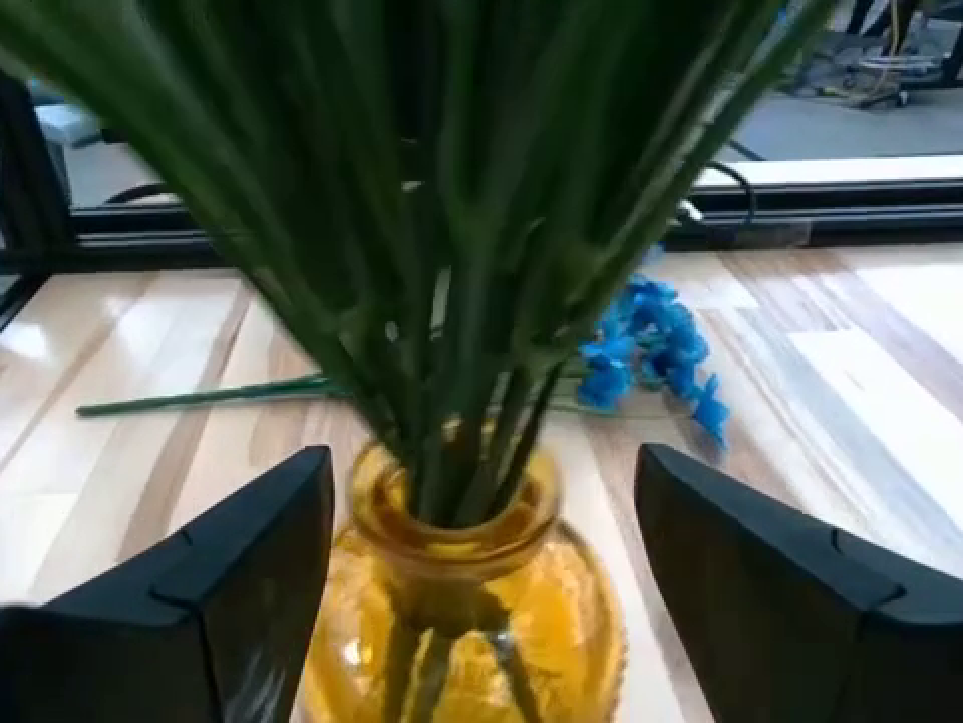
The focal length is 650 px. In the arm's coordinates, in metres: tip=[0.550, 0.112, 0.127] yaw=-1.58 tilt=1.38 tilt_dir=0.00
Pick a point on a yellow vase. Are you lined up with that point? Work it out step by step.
Yellow vase: pixel (458, 585)
Going straight down, the gripper lands: below the image
Gap right in the image ≈ -0.006 m
Gap up in the image ≈ -0.016 m (as if seen from straight overhead; perspective puts the point's pixel above the landing spot)
Image right, in the arm's axes = (cos(yaw), sin(yaw)) = (cos(-1.58), sin(-1.58)) = (-0.009, -1.000)
Image up, in the arm's axes = (-sin(yaw), cos(yaw)) = (1.000, -0.009)
Move = gap right × image right + gap up × image up = -0.006 × (-0.009, -1.000) + (-0.016) × (1.000, -0.009) = (-0.016, 0.006) m
New position = tip + move = (0.550, 0.112) + (-0.016, 0.006) = (0.534, 0.118) m
Length of the move = √((-0.016)² + 0.006²) = 0.017 m
Lined up (within 0.02 m)? 0.017 < 0.02, so yes
